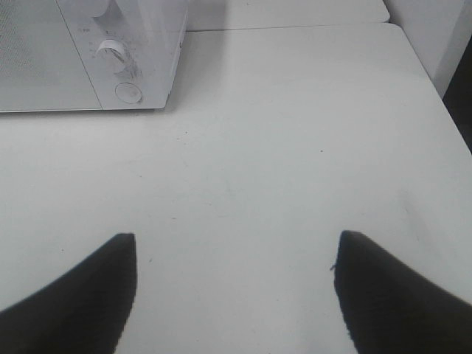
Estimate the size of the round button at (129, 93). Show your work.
Physical size ~ 3.5 cm
Endpoints: (116, 93), (141, 93)
Apparent size = 141 - 116 = 25 px
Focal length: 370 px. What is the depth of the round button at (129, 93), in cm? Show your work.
Distance from the camera = focal length * physical size / apparent size = 370 * 3.5 / 25 = 51.8 cm
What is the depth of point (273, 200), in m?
0.43
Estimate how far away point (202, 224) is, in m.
0.42
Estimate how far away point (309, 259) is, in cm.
38.2
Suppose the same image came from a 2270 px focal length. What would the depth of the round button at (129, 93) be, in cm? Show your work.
Distance from the camera = focal length * physical size / apparent size = 2270 * 3.5 / 25 = 317.8 cm
